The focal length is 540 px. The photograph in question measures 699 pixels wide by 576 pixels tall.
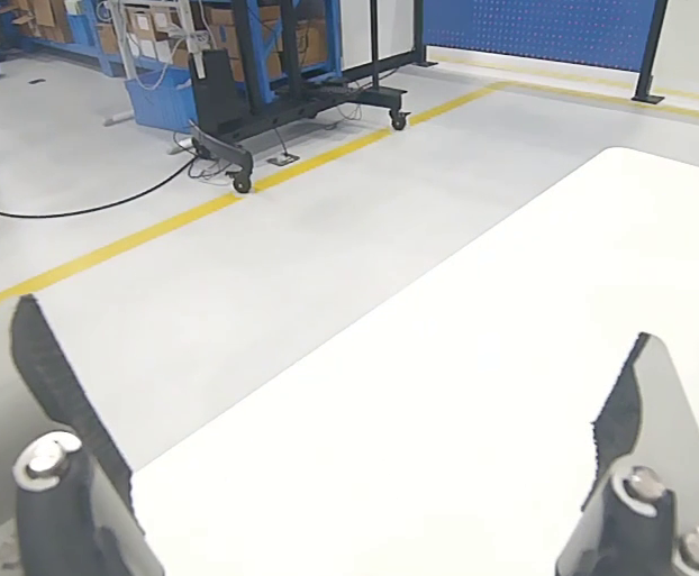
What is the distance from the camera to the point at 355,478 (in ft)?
1.15

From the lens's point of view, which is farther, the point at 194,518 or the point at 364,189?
the point at 364,189

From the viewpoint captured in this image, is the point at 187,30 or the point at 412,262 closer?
the point at 412,262

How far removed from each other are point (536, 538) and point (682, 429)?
25.7 cm

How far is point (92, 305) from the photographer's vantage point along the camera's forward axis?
5.134ft

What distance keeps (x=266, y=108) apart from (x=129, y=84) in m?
0.88

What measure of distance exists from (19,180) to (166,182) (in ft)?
2.34

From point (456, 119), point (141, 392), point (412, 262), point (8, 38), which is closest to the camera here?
point (141, 392)

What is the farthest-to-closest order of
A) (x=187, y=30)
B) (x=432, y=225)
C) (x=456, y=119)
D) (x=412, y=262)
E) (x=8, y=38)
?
(x=8, y=38) > (x=456, y=119) > (x=187, y=30) > (x=432, y=225) > (x=412, y=262)

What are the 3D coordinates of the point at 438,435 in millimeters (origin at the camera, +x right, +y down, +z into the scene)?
(64, 105, 378)

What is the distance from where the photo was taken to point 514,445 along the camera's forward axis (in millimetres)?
370

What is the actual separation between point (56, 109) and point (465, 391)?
11.935 feet

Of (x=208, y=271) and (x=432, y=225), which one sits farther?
(x=432, y=225)

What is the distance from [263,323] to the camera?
4.770 ft

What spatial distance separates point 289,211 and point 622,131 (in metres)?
1.69

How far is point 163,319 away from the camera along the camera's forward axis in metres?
1.49

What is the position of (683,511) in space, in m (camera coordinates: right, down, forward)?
(0.053, 0.035, 0.081)

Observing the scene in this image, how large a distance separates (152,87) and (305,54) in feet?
2.78

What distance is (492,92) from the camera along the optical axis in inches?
125.92

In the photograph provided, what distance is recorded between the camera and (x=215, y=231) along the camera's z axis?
6.240ft

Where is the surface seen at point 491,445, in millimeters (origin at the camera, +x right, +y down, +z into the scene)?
(99, 110, 370)

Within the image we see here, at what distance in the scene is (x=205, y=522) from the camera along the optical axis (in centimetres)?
32.4

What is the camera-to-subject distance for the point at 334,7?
3.03 meters
